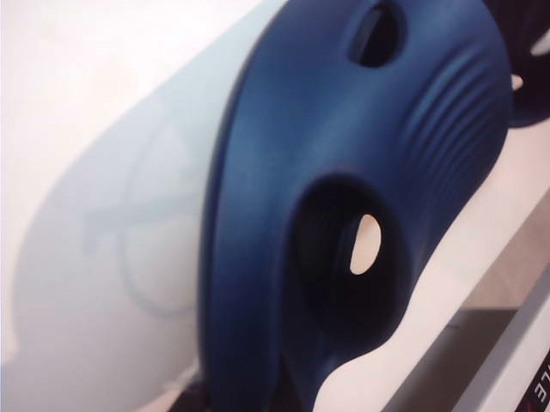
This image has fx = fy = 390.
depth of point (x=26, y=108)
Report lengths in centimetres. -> 19.4 centimetres.
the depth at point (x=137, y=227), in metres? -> 0.211 metres.
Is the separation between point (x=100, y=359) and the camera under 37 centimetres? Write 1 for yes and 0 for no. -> 1
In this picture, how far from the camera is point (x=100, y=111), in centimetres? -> 21.0 centimetres.
